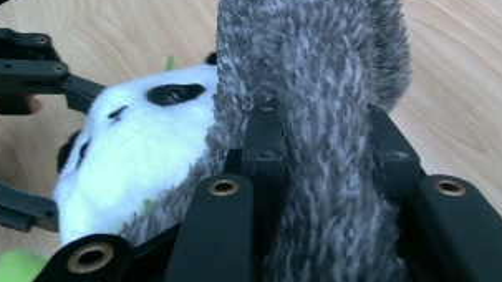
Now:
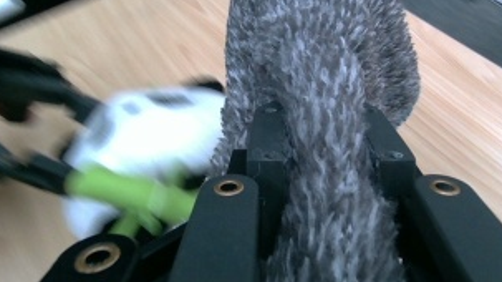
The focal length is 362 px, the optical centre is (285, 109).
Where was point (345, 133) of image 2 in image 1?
moved
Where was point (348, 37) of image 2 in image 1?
moved
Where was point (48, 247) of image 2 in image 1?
hidden
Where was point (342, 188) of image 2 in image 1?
moved
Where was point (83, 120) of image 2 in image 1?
[87, 105]
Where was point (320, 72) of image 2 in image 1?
moved
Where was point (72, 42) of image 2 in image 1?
out of view
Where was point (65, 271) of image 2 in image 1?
on the gripper
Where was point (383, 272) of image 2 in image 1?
on the gripper
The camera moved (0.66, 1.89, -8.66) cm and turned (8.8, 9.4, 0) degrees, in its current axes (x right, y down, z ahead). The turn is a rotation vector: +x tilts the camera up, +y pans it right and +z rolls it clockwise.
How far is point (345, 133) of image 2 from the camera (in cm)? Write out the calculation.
Match in image 1: it moved, so can't triangulate
Depth by eye ≈ 8.2 cm
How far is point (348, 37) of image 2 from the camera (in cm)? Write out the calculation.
Match in image 1: it moved, so can't triangulate
Depth by eye ≈ 10.3 cm
